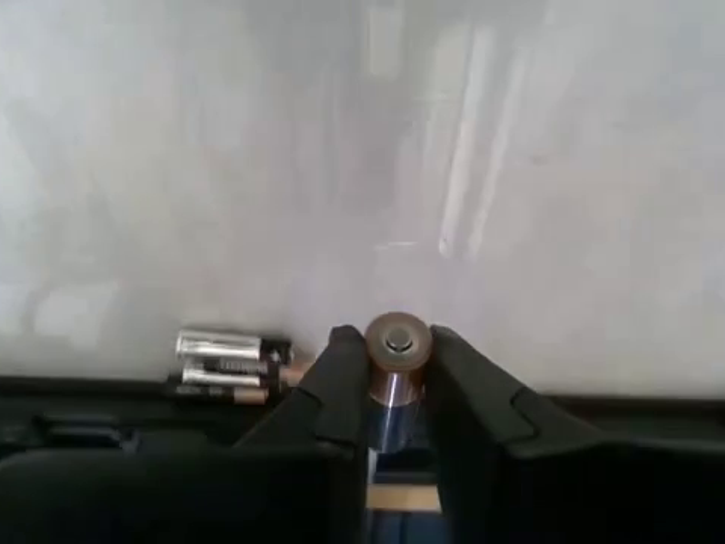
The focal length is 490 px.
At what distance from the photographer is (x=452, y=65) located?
0.116 metres

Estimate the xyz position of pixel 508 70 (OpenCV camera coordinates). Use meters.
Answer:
(0.034, -0.048, 0.117)

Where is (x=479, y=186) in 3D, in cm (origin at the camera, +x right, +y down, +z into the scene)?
(3.3, -2.4, 14.2)

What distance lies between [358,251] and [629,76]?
3.41 inches

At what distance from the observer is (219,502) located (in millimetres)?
34

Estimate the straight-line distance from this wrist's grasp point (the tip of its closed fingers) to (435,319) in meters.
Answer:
0.081

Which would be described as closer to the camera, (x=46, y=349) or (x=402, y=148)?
(x=402, y=148)

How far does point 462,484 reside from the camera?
0.073m

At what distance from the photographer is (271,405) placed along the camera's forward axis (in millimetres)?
208

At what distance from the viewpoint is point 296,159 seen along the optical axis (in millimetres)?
134

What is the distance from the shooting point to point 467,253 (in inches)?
6.38

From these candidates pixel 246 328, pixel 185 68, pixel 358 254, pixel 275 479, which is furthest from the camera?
pixel 246 328

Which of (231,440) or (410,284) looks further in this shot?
(231,440)

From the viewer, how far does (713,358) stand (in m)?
0.210

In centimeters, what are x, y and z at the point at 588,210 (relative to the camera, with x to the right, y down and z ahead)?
(6.7, -1.8, 15.0)

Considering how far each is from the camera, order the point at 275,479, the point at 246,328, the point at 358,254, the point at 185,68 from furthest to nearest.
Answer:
1. the point at 246,328
2. the point at 358,254
3. the point at 185,68
4. the point at 275,479

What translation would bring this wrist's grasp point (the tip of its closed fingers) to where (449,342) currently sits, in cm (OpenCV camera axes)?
(1.2, -0.5, -1.4)

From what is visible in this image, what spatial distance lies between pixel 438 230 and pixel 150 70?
0.300 feet

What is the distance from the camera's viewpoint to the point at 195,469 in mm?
33

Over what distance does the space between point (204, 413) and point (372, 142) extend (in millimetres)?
140

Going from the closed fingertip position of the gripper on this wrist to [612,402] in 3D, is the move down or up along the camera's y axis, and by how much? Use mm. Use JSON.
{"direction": "down", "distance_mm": 42}

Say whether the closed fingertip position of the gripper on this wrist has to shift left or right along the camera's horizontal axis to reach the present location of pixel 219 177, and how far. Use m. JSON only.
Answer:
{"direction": "left", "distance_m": 0.046}

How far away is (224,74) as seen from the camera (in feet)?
0.379

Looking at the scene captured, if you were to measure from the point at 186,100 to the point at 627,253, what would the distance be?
0.466 ft

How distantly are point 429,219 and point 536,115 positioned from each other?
0.137ft

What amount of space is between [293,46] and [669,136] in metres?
0.100

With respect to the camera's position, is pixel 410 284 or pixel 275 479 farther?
pixel 410 284
